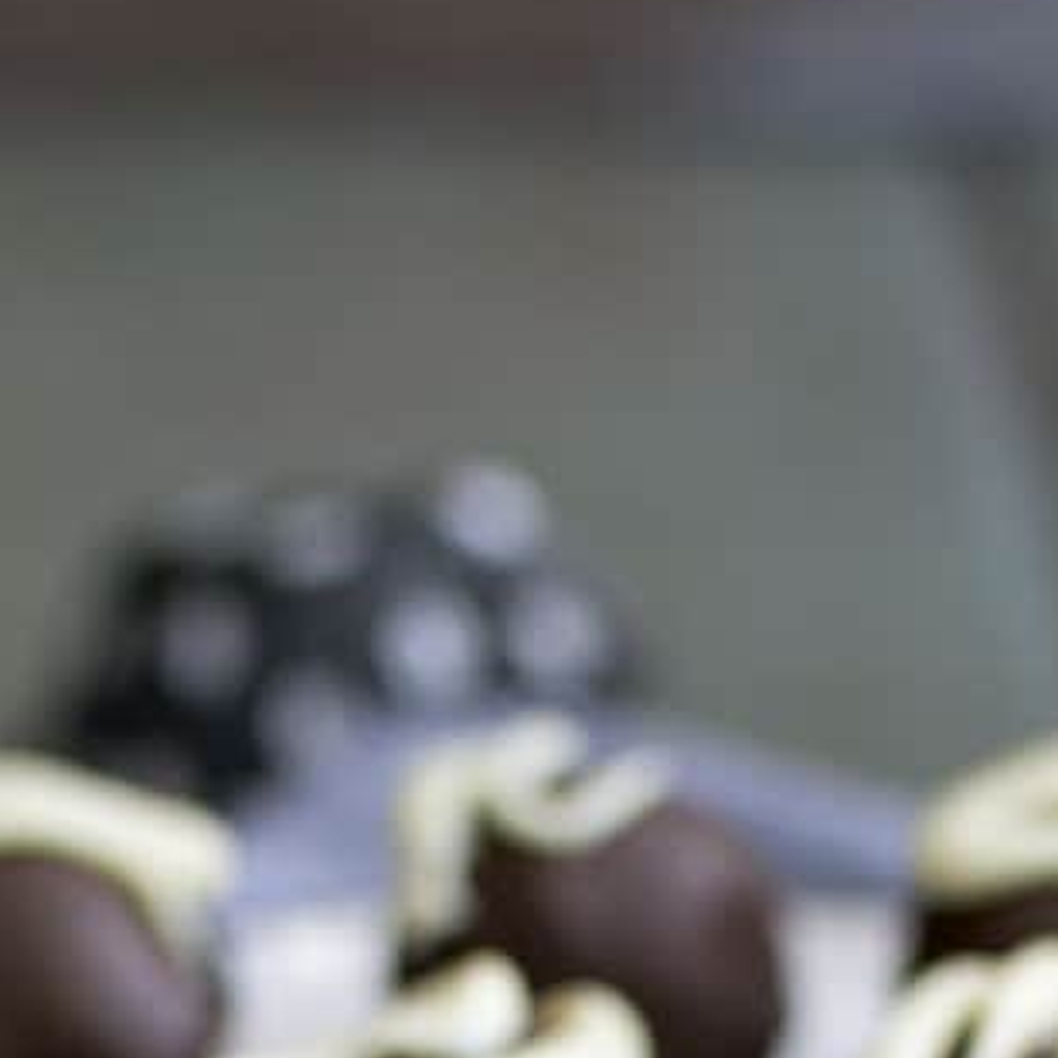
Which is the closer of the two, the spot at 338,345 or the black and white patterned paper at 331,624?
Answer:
the black and white patterned paper at 331,624
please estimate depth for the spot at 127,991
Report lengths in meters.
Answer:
around 0.428 m
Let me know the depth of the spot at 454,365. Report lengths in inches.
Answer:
around 26.0 in
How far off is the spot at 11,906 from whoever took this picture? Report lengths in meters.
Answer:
around 0.427 m
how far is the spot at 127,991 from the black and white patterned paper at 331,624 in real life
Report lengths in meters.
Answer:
around 0.101 m
